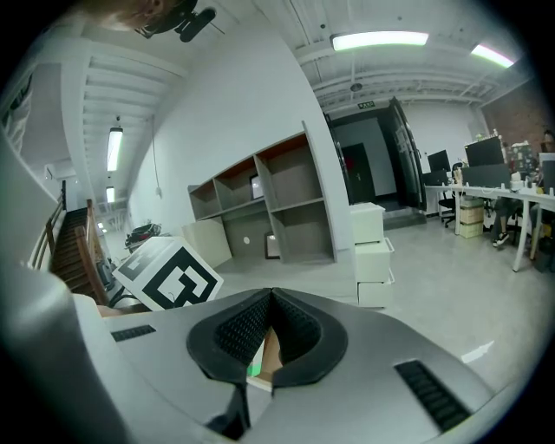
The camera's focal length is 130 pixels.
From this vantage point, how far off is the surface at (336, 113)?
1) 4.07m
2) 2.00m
2)
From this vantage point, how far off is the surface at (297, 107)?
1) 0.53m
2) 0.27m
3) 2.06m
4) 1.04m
1)
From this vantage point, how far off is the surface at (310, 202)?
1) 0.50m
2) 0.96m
1)
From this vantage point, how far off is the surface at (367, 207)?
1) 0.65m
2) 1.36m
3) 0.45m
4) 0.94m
4)
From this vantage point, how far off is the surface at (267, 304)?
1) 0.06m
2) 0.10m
2)
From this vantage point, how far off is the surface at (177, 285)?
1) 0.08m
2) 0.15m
1)
